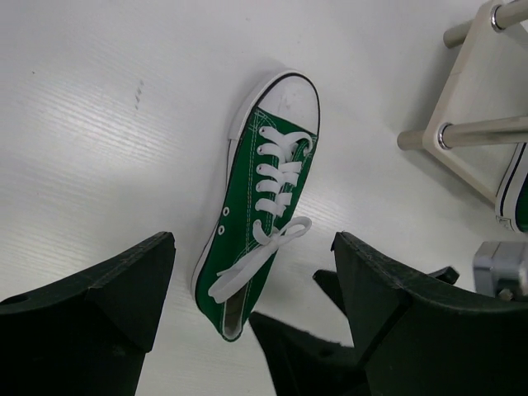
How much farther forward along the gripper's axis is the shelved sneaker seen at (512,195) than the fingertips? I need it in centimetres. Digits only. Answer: 16.9
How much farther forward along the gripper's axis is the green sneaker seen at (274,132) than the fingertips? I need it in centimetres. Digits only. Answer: 17.1
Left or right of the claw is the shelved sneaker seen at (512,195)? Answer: right
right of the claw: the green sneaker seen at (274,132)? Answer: yep
